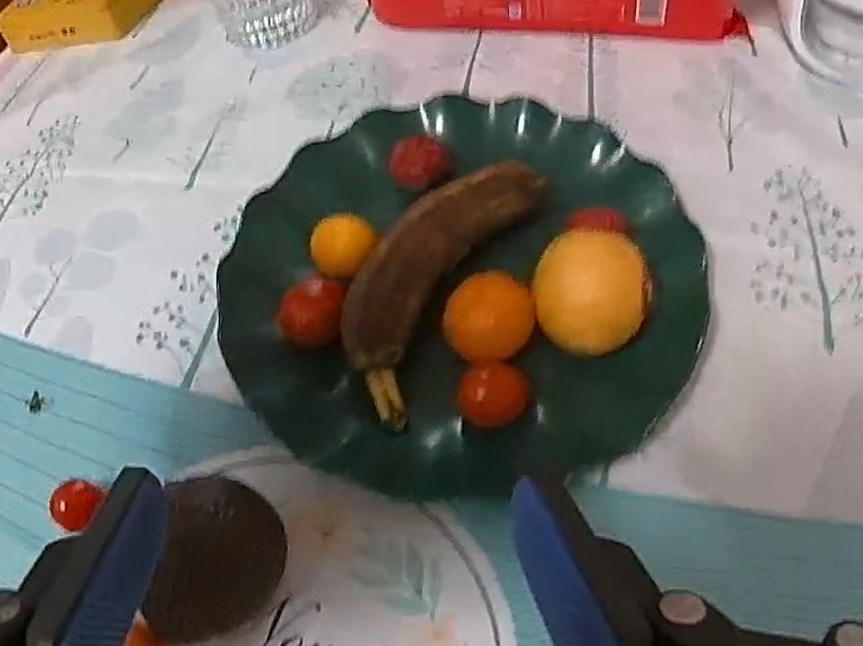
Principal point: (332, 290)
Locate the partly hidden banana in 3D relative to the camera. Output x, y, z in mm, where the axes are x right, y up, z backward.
(74, 53, -304)
